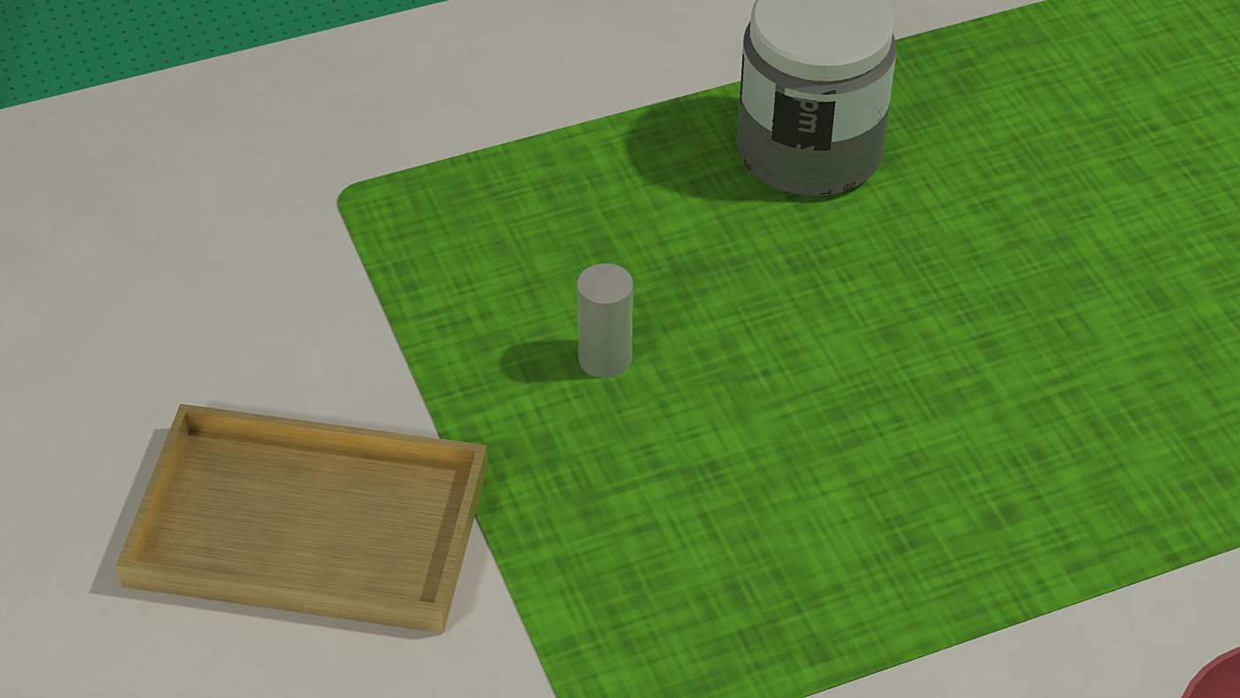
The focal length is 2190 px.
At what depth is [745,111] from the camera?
1.257 metres

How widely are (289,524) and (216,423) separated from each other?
0.243 ft

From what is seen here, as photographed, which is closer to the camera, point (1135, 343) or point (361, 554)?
point (361, 554)

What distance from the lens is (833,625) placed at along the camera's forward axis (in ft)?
3.524

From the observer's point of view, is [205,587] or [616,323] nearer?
[205,587]

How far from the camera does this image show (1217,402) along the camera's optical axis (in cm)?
117.2

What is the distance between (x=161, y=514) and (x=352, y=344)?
5.87 inches

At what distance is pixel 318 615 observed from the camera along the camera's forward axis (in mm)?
1076

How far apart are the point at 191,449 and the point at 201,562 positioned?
0.242ft

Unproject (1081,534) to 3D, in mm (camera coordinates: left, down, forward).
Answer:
(-235, 94, 1113)

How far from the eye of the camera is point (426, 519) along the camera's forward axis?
1112 millimetres

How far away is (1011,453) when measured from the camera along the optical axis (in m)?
1.148

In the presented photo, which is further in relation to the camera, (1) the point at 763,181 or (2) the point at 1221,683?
(1) the point at 763,181

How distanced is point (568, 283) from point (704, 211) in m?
0.097

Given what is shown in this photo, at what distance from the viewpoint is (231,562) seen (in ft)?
3.587

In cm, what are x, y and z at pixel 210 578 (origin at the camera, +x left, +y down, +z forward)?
(20.0, 11.2, 106.9)

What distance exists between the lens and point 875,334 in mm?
1203
